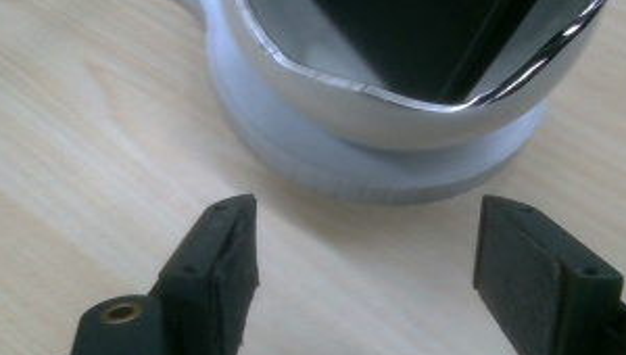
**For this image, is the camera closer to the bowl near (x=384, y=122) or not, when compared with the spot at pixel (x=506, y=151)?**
Yes.

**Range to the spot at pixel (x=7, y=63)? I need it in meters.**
0.223 meters.

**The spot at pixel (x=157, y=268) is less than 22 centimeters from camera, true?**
Yes.

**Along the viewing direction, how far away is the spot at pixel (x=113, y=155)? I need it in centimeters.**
20.1 centimeters.

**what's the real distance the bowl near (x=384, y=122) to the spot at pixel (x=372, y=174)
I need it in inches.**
1.9 inches.

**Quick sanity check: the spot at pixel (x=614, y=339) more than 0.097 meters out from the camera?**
No.

